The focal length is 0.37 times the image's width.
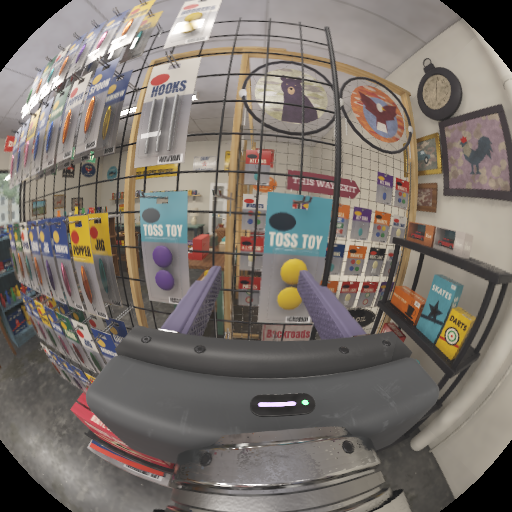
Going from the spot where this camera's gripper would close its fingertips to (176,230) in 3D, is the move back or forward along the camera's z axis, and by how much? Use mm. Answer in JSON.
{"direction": "forward", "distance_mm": 78}

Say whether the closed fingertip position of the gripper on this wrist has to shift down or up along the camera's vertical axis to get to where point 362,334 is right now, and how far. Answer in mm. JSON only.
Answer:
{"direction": "down", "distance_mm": 20}

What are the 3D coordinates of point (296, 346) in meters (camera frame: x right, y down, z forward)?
(0.017, 0.037, 0.071)

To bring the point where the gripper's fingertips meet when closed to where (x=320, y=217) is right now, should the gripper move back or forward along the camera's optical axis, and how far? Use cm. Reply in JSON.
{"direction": "forward", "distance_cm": 3.9}

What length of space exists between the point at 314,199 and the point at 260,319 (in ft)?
0.65

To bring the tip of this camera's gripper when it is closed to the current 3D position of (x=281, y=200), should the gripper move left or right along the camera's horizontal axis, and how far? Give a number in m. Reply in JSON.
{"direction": "right", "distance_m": 0.029}

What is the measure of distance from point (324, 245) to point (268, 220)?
8.7 centimetres

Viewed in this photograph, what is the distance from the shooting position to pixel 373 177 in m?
1.80

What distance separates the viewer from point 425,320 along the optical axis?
0.65 metres

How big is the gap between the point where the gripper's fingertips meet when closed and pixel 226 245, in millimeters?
994

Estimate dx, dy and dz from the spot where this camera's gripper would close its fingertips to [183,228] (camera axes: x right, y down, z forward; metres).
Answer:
(-0.120, -0.068, 0.077)

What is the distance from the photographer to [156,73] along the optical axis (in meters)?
0.18

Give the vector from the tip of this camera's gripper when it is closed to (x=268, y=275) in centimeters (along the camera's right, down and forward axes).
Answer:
(1.3, 0.3, 6.4)

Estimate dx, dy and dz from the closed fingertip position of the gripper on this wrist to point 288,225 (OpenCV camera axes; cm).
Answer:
(3.9, -6.6, 4.3)

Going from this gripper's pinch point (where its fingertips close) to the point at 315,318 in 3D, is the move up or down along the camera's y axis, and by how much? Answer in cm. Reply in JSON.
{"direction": "down", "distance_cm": 2.5}

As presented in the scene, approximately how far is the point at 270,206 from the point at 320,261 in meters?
0.11

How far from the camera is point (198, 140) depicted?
4116 millimetres

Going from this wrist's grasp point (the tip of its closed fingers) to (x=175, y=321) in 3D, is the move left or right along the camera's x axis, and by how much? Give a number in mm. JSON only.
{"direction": "left", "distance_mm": 50}

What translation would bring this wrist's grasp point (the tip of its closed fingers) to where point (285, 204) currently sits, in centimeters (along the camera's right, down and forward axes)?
(3.4, -9.3, 3.5)

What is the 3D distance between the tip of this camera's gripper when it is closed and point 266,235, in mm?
71
